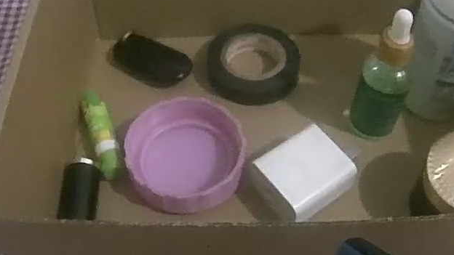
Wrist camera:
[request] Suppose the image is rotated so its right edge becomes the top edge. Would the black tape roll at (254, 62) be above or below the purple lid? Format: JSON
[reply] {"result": "above"}
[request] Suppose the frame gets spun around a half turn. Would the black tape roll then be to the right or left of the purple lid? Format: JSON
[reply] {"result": "left"}
